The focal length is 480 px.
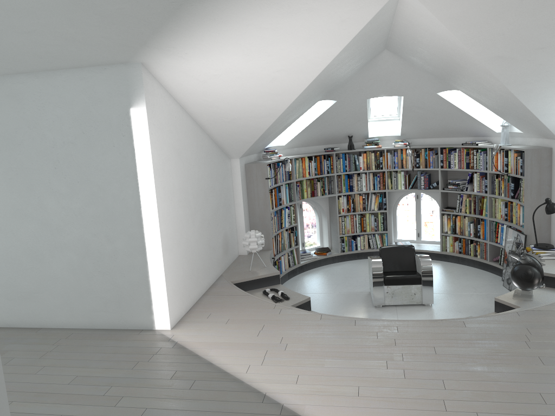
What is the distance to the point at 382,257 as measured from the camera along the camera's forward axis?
23.3ft

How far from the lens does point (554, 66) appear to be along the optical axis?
442 centimetres

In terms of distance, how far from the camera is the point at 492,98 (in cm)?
595

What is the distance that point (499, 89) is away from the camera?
202 inches

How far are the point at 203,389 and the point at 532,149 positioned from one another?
17.8 ft

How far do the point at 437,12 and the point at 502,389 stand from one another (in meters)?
2.81

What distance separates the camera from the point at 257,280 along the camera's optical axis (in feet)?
20.7

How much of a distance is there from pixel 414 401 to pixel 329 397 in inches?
23.5

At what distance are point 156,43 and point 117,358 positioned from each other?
279 centimetres

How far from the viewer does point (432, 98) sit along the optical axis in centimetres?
745

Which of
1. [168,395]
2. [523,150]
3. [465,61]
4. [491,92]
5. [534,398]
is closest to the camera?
[534,398]

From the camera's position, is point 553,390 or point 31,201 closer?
point 553,390

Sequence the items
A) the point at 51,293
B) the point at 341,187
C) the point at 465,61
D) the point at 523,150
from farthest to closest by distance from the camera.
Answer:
1. the point at 341,187
2. the point at 523,150
3. the point at 51,293
4. the point at 465,61

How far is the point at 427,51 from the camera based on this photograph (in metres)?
5.19

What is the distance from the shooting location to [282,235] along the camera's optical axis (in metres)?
8.02

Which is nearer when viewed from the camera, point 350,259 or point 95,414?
point 95,414

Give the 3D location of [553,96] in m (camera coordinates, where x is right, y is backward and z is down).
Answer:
(2.89, -5.02, -1.01)

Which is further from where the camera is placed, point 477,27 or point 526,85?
point 526,85

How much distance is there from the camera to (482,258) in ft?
26.2

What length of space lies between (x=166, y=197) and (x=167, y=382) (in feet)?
5.88

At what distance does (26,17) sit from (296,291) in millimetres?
5325

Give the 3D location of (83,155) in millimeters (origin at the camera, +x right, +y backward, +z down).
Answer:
(-1892, -4677, -369)

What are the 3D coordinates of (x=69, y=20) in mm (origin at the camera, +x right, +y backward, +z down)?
(-1645, -3802, -1368)
